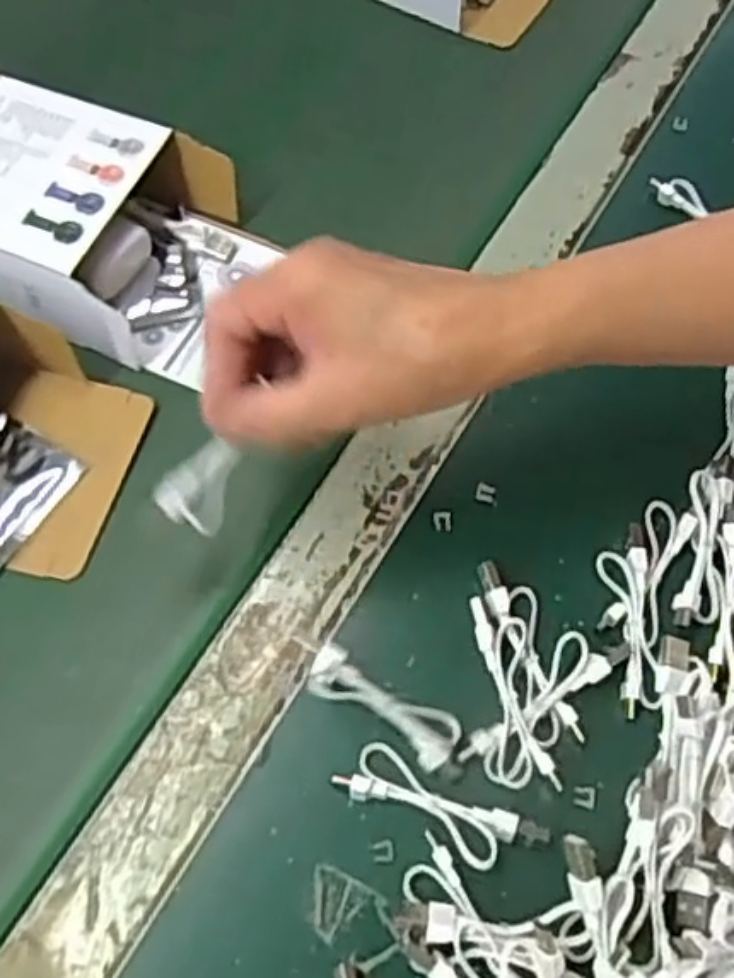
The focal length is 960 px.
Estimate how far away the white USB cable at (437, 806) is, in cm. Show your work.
Endpoints: (363, 748), (546, 845)
Actual size ≈ 7.7 cm
Apparent size = √((546 − 363)² + (845 − 748)²) = 207 px
Distance from the camera = focal length × actual size / apparent size = 960 × 7.7 / 207 = 35.7 cm
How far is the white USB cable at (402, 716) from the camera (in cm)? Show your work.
Endpoints: (312, 656), (454, 754)
Actual size ≈ 6.7 cm
Apparent size = √((454 − 312)² + (754 − 656)²) = 173 px
Distance from the camera = focal length × actual size / apparent size = 960 × 6.7 / 173 = 37.2 cm
